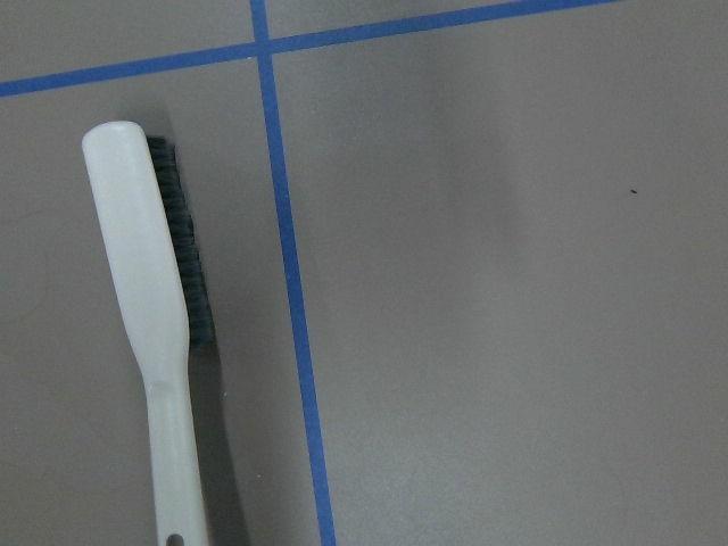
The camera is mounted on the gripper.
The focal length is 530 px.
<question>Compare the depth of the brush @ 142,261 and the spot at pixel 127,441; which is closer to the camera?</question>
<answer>the brush @ 142,261</answer>
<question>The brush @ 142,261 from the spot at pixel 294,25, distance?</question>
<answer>18.9 cm</answer>
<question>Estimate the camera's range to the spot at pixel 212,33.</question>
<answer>36.2 cm</answer>
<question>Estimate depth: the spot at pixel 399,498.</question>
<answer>35.3 cm</answer>
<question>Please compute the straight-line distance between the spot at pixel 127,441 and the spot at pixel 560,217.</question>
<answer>33.0 cm</answer>
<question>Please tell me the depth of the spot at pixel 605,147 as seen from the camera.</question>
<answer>35.1 cm</answer>
